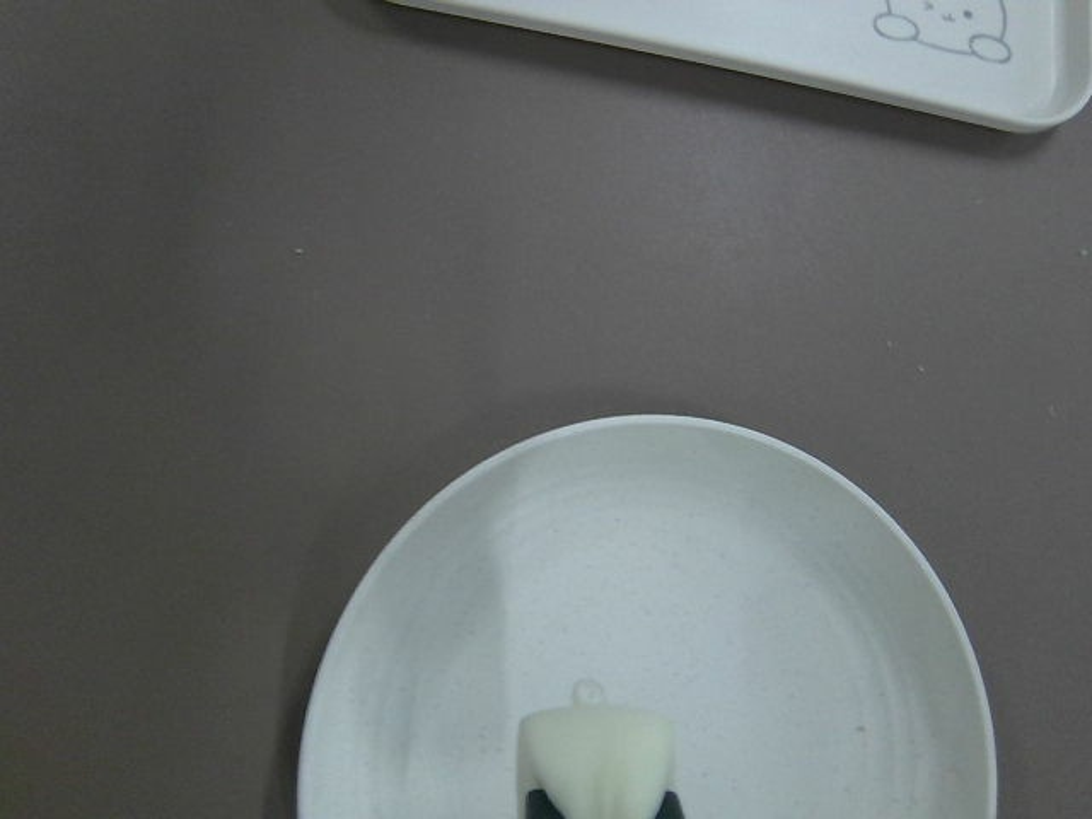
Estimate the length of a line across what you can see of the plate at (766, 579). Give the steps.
Real size: about 18.1 cm
Edge pixels: (342, 616), (958, 616)
Size in the image = 958 - 342 = 616 px
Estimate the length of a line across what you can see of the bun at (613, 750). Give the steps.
Real size: about 2.8 cm
Edge pixels: (517, 750), (673, 750)
Size in the image = 673 - 517 = 156 px
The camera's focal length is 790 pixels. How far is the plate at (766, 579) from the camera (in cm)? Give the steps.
Depth = focal length * real size / size in the image = 790 * 18.1 / 616 = 23.2 cm
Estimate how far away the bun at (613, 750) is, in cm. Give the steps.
Depth = focal length * real size / size in the image = 790 * 2.8 / 156 = 14.2 cm
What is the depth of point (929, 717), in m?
0.240
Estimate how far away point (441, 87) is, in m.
0.284
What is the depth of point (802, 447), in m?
0.273
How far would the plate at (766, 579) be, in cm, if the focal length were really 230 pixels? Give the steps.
Depth = focal length * real size / size in the image = 230 * 18.1 / 616 = 6.8 cm
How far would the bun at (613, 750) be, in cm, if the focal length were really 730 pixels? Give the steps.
Depth = focal length * real size / size in the image = 730 * 2.8 / 156 = 13.1 cm
